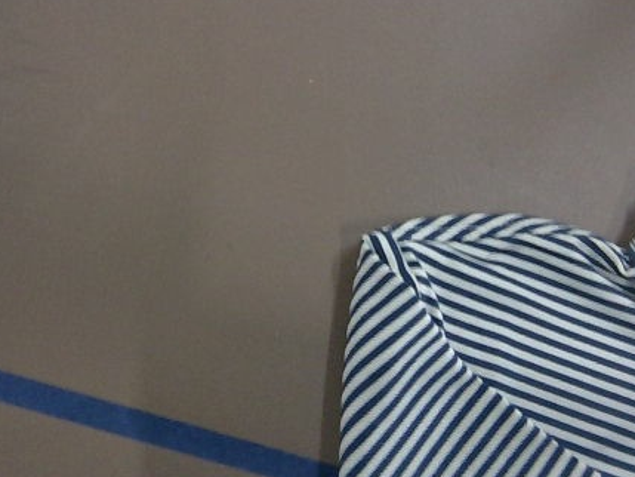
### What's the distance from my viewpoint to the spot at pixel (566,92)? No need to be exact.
33cm.

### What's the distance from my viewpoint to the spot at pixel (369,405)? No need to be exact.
26cm.

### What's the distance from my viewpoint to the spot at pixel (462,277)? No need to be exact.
29cm.

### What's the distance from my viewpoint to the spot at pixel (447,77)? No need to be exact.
32cm.

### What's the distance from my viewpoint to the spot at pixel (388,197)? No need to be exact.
30cm.

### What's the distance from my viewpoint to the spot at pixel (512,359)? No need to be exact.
28cm.

